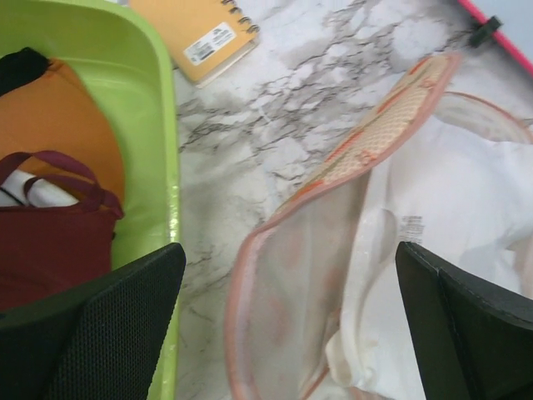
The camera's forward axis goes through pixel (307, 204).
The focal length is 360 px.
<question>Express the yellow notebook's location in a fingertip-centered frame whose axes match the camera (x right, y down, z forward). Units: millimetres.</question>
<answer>[-92, -187, 195]</answer>
